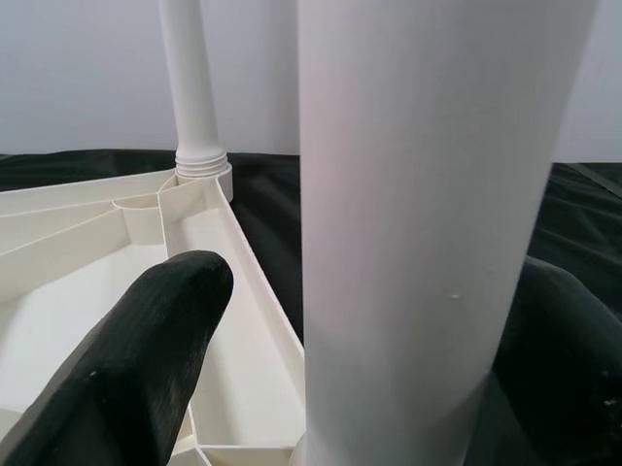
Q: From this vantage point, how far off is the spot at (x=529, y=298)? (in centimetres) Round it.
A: 7cm.
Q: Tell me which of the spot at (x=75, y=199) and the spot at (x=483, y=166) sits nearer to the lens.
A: The spot at (x=483, y=166).
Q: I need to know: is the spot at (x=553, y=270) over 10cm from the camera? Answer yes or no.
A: No.
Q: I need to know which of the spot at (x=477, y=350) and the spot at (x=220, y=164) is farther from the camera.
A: The spot at (x=220, y=164).
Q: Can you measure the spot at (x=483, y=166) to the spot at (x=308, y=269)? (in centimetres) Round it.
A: 3cm.
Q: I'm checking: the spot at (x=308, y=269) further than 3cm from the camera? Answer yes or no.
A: Yes.
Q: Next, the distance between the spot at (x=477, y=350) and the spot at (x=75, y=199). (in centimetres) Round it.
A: 38cm.
